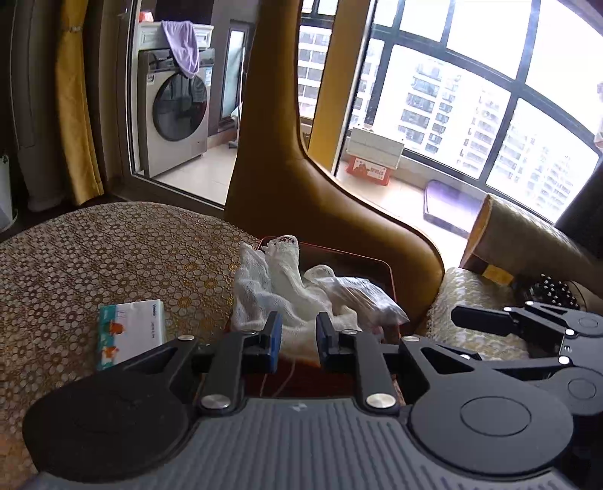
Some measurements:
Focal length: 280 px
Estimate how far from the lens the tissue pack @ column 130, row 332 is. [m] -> The tissue pack @ column 130, row 332 sits about 0.271 m away.
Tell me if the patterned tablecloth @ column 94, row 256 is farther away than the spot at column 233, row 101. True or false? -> false
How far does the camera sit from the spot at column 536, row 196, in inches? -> 72.5 in or so.
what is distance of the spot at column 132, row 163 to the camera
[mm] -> I'd say 1296 mm.
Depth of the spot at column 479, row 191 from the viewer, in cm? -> 203.8 cm from the camera.
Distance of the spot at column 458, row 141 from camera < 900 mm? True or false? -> false
